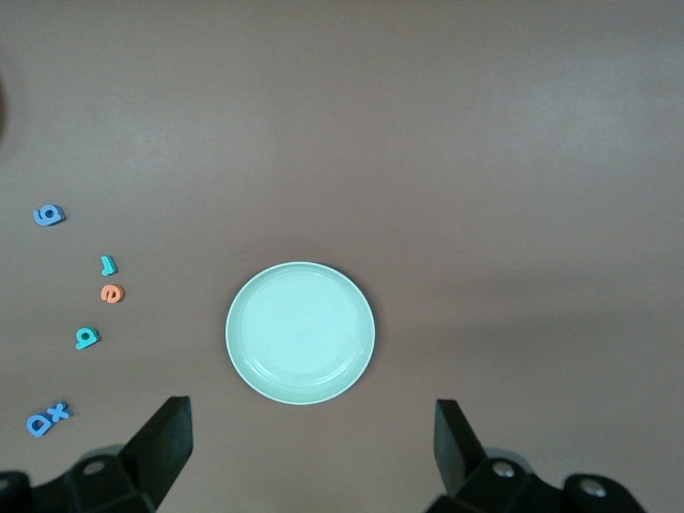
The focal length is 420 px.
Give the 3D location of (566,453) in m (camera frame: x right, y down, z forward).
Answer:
(0.330, 0.291, 0.609)

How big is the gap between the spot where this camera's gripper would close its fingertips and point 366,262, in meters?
0.404

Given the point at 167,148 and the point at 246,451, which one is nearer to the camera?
the point at 167,148

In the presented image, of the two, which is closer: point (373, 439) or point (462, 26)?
point (462, 26)

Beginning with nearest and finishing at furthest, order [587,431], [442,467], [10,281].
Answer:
[442,467], [10,281], [587,431]

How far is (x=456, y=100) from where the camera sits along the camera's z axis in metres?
0.532

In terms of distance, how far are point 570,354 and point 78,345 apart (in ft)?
2.265

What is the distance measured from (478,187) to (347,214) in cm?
17.7

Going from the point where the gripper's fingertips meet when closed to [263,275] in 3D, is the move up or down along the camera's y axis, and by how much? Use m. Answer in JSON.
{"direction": "up", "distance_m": 0.038}

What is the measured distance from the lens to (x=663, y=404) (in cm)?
59.9

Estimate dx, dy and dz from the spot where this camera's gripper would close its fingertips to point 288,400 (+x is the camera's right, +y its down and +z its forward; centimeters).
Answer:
(-6.7, 13.6, 40.4)

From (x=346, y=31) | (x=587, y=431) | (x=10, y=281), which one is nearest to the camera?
(x=346, y=31)

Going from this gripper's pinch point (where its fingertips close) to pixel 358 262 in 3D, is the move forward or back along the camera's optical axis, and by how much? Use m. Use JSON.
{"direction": "forward", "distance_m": 0.399}

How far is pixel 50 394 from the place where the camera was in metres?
0.586

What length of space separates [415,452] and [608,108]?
1.785ft

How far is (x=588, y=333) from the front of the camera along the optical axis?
0.582 m

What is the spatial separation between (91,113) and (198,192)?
167mm

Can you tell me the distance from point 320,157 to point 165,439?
1.493 ft

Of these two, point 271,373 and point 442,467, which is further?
point 271,373

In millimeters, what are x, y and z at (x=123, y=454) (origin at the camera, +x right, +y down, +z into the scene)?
(-61, 54, 113)

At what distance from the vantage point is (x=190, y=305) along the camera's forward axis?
569mm

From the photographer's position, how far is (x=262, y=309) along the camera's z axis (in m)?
0.563

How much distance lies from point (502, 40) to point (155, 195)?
49.2 cm

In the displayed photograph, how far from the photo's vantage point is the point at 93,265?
21.97 inches

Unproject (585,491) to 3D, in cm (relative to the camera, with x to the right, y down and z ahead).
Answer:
(5.6, 5.4, 9.5)

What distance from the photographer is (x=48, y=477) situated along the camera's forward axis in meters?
0.605

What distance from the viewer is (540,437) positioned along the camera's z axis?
1.982ft
